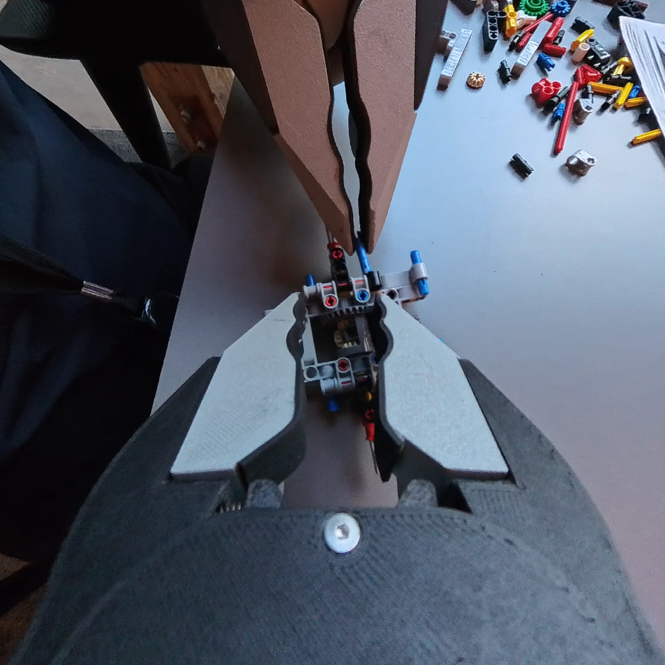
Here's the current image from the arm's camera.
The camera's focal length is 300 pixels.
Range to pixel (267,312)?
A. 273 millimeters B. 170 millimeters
B.
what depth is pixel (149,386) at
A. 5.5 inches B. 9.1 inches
B.
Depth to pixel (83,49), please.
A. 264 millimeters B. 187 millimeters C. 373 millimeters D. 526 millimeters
A.
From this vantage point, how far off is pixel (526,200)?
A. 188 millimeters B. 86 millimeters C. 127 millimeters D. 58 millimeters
A.
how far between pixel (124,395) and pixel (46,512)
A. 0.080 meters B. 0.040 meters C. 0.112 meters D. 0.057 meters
C.
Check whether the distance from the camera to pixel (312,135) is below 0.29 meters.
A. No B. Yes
B.
